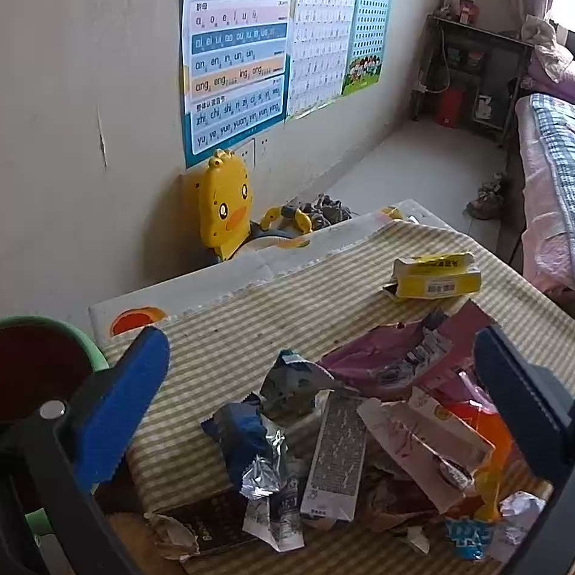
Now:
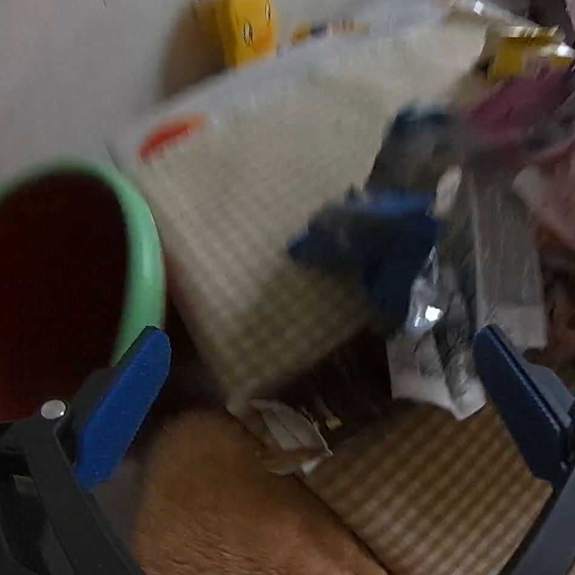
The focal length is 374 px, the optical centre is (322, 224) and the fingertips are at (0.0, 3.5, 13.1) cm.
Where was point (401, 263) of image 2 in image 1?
[242, 459]
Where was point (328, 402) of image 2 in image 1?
[205, 525]
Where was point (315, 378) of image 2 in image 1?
[198, 510]
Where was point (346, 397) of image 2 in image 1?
[217, 525]
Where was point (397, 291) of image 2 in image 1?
[239, 474]
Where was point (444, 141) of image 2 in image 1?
[306, 378]
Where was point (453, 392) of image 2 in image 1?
[277, 536]
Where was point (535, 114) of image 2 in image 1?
[393, 355]
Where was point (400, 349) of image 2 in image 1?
[250, 504]
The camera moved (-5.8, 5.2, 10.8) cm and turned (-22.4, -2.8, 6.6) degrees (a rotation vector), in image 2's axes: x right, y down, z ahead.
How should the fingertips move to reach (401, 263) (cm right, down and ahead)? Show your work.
In image 1: (242, 459)
Lens distortion: too large to triangulate
Depth ≈ 13.8 cm
Right of the camera = (x − centre x) × depth ÷ focal length = (401 − 322) × 13.8 ÷ 374 = 2.9 cm
Down from the camera = (y − centre y) × depth ÷ focal length = (263 − 224) × 13.8 ÷ 374 = 1.4 cm
From the fingertips = (right, down, depth) − fingertips = (2.9, 1.4, 13.8) − (0.0, 3.5, 13.1) = (2.9, -2.1, 0.7) cm
Between the fingers? maybe
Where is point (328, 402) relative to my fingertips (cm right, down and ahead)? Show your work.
In image 1: (205, 525)
Lens distortion: too large to triangulate
Depth ≈ 17.1 cm
Right of the camera ≈ 0.3 cm
Down from the camera ≈ 8.9 cm
From the fingertips = (right, down, depth) − fingertips = (0.3, 8.9, 17.1) − (0.0, 3.5, 13.1) = (0.3, 5.4, 4.0) cm
Between the fingers? no
